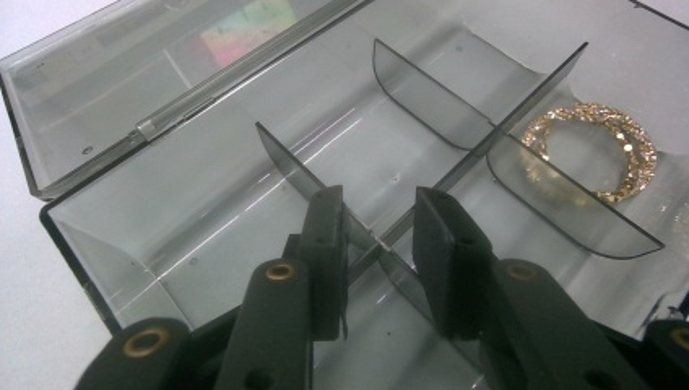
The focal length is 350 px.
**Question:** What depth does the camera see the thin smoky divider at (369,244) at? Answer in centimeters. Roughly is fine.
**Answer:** 10 centimeters

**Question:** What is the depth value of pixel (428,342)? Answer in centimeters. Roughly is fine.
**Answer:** 11 centimeters

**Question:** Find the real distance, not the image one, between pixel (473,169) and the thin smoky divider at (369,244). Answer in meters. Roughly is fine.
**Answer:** 0.06 meters

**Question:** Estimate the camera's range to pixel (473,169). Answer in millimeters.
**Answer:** 138 millimeters

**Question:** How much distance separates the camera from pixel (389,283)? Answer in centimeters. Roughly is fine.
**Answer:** 12 centimeters

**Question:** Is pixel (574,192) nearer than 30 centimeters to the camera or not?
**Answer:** yes

